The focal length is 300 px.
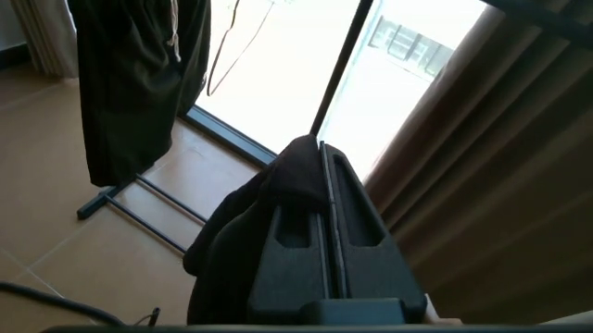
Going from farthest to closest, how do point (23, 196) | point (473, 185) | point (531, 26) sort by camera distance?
point (23, 196) → point (473, 185) → point (531, 26)

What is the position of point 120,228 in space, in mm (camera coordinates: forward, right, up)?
(1202, -702, -258)

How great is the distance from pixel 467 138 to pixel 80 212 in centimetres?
139.0

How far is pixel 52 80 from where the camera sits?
1.57m

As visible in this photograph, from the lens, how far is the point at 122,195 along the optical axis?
1283mm

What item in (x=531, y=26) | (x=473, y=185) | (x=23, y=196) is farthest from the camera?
(x=23, y=196)

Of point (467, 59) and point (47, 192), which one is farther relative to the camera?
point (47, 192)

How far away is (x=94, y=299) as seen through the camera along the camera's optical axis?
3.393 ft

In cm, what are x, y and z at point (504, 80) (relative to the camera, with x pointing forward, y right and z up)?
(63.9, 45.6, 18.3)

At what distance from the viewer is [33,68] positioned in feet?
5.22

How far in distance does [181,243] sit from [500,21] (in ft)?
4.06

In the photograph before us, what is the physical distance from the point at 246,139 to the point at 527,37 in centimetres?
128.5

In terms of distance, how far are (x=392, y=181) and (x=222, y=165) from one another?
2.853 ft

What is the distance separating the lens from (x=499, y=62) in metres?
0.62

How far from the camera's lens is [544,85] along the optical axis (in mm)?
614

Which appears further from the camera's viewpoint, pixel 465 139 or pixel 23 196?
pixel 23 196

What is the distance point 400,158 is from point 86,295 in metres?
1.16

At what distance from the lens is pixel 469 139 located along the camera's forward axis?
735 millimetres

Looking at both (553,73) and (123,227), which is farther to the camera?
(123,227)

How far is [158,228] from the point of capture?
48.57 inches

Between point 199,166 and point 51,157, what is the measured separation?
0.64 m

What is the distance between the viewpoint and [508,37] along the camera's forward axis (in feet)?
1.96

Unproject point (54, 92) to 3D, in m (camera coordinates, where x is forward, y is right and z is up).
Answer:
(1.532, -1.245, 0.377)
